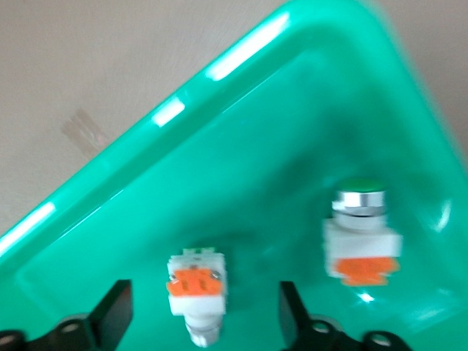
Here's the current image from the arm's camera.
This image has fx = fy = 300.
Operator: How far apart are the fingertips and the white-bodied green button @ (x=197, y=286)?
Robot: Approx. 1.0 inches
